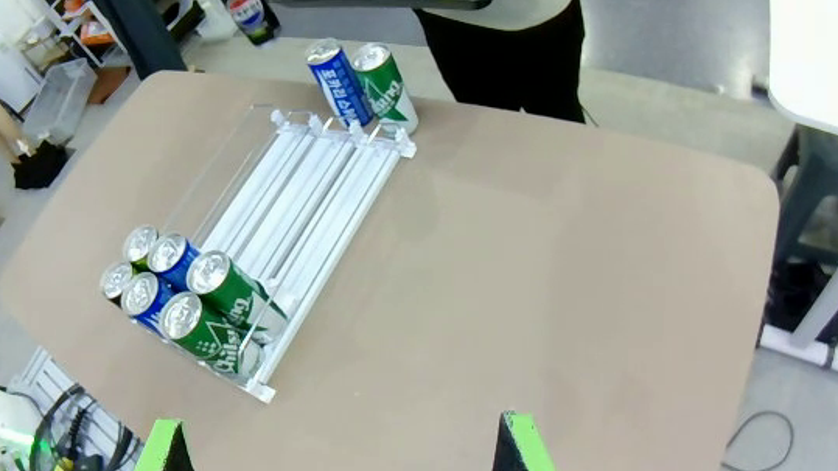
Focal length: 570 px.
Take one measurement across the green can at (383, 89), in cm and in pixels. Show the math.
True size ≈ 5.0 cm
Endpoints: (368, 97), (403, 81)
Size in pixels = sqrt((403 - 368)^2 + (97 - 81)^2) = 38 px
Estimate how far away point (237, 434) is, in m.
0.617
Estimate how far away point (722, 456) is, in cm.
41.7
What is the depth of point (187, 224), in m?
0.838
